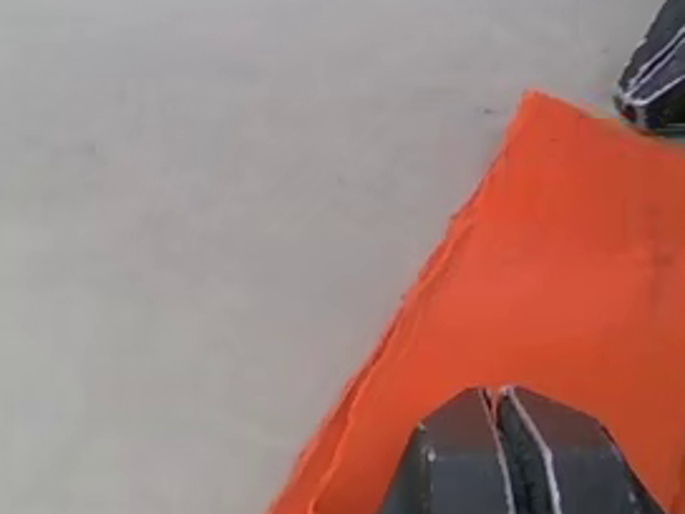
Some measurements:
Input: how far away is the point at (x=225, y=381) from the camera in this shot
Give it in cm. Digits only.
Output: 12.4
Input: Does the camera see the point at (x=119, y=291) at a greater distance than the point at (x=51, y=507)?
Output: yes
Input: What's the depth to the point at (x=293, y=369)? Give it in cm. Digits only.
Output: 12.6
Input: Are the camera and the point at (x=623, y=366) separated by more than 20 cm?
Output: no
